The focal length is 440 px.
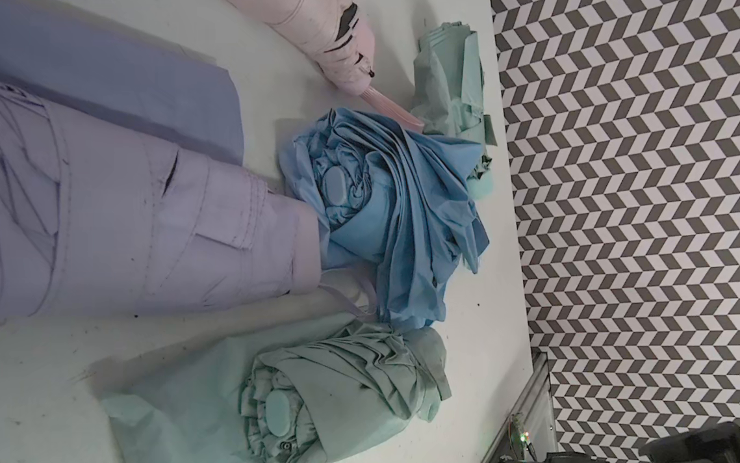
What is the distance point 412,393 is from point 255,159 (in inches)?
6.82

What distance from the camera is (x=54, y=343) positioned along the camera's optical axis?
0.200 m

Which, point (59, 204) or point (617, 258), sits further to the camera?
point (617, 258)

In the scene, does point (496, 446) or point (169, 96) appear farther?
point (496, 446)

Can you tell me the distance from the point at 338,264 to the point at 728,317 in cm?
64.5

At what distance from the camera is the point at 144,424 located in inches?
7.83

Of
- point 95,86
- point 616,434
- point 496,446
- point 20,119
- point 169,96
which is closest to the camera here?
point 20,119

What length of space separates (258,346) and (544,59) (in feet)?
2.081

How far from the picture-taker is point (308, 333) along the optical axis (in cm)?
29.6

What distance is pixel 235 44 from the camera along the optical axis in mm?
295

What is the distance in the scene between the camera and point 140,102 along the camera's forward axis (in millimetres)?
220

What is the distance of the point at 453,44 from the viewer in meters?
0.453

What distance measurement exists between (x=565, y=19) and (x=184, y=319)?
67.4 centimetres

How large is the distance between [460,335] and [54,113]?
1.347 feet

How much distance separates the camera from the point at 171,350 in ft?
0.772

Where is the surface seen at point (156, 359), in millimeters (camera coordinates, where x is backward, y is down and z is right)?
(-228, 60, -99)

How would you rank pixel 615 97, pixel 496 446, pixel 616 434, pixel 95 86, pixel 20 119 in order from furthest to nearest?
pixel 616 434
pixel 615 97
pixel 496 446
pixel 95 86
pixel 20 119

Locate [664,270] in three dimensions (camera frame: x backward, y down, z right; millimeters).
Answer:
(-629, 53, 478)

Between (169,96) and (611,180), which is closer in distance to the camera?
(169,96)

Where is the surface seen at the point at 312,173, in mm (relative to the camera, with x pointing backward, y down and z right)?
(-298, -31, -32)

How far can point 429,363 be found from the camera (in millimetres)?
324

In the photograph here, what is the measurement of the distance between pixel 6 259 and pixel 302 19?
7.83 inches

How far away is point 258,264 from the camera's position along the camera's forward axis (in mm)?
239
